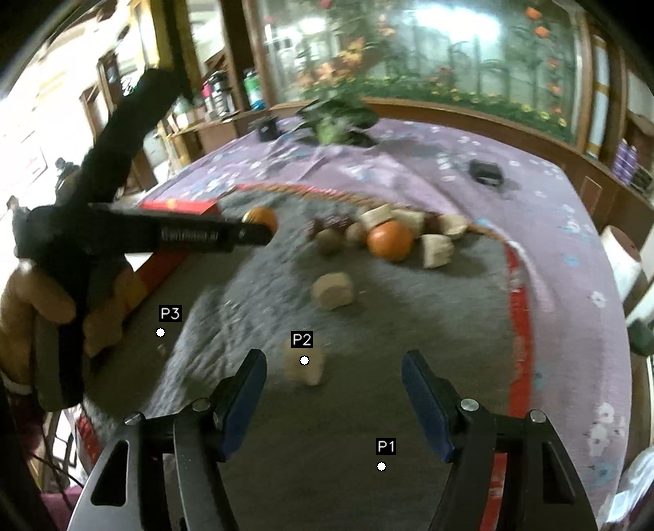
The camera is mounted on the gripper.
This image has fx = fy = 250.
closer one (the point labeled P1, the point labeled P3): The point labeled P1
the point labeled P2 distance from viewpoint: 15.1 centimeters
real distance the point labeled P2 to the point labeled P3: 13.7 centimeters
